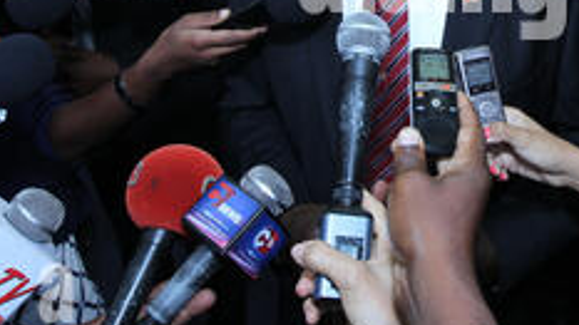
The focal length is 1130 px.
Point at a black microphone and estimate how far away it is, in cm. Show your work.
Position in the image: (354, 130)
Edges: (336, 298), (366, 11)
Size in pixels = sqrt((366 - 336)^2 + (298 - 11)^2) = 289 px
True size: about 25.8 cm
Distance from the camera = focal length * true size / size in pixels = 1130 * 25.8 / 289 = 100.9 cm
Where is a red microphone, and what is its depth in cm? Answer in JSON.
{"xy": [157, 219], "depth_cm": 109.7}
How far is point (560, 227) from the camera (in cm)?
130.0
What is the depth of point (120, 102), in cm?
137.4
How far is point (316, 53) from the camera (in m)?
1.30
